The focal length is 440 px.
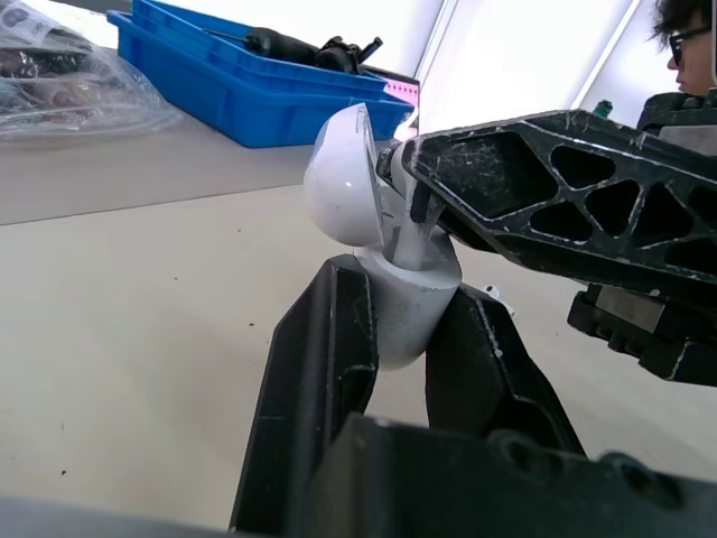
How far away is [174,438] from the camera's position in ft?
0.507

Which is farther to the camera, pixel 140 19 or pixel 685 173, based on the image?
pixel 140 19

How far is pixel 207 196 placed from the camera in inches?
12.89

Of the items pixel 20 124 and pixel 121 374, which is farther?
pixel 20 124

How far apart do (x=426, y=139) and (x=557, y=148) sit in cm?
1.9

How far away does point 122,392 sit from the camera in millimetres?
165

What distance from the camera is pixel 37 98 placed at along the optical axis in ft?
1.011

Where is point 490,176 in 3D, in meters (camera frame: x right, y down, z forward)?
(0.019, -0.014, 0.066)

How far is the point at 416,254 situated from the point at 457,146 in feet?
0.067

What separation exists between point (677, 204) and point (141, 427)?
0.167m

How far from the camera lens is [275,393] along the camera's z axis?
0.203 ft

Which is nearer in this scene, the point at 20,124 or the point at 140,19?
the point at 20,124

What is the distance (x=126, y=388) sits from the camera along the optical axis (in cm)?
16.7

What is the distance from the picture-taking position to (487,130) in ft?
0.211

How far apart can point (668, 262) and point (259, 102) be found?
1.311 feet

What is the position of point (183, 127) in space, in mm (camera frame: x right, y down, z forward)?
(-172, -139, 428)

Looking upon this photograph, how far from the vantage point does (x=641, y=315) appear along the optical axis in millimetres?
94

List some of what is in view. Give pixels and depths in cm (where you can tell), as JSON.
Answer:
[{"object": "person", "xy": [686, 38]}, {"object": "white earbud case", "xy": [406, 300], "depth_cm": 7.6}]
